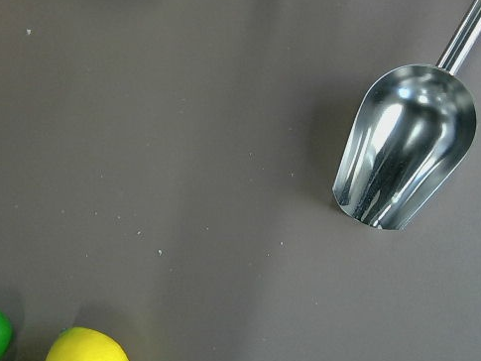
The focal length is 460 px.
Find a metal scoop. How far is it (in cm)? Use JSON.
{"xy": [413, 129], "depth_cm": 40.6}
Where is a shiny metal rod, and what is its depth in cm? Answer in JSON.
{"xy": [470, 27], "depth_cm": 38.5}
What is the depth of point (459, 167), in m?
0.423
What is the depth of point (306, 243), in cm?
42.2
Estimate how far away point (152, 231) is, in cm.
43.0
